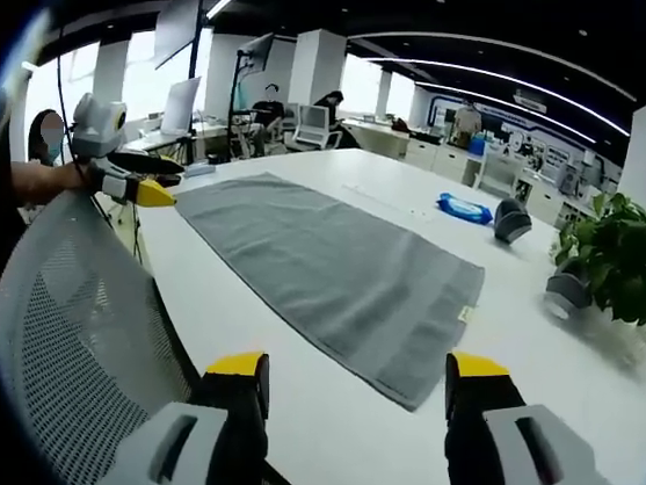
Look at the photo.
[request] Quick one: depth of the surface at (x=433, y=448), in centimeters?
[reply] Roughly 15.0 cm.
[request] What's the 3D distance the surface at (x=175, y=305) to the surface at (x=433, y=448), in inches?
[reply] Roughly 13.6 in.
